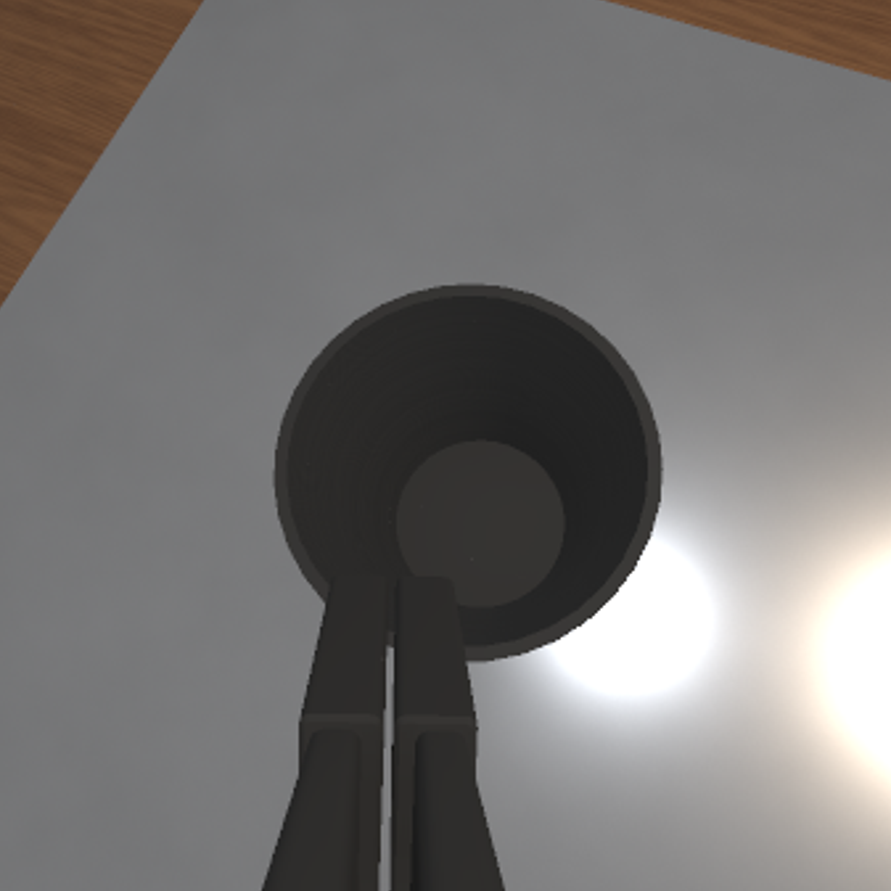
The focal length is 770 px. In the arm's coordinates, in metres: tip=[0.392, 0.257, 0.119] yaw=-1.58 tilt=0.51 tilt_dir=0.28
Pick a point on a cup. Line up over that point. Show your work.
Cup: pixel (474, 461)
Where the gripper would land: (435, 650)
Offset right in the picture ≈ 0.003 m
Offset up in the picture ≈ 0.060 m
Picture right, in the arm's axes = (cos(yaw), sin(yaw)) = (cos(-1.58), sin(-1.58)) = (-0.009, -1.000)
Picture up, in the arm's axes = (-sin(yaw), cos(yaw)) = (1.000, -0.009)
Move = offset right × picture right + offset up × picture up = 0.003 × (-0.009, -1.000) + 0.060 × (1.000, -0.009) = (0.060, -0.004) m
Target = tip + move = (0.392, 0.257) + (0.060, -0.004) = (0.452, 0.253) m
Length of the move = √(0.060² + (-0.004)²) = 0.060 m
Lined up before the move (within 0.02 m)? 0.060 ≥ 0.02, so no
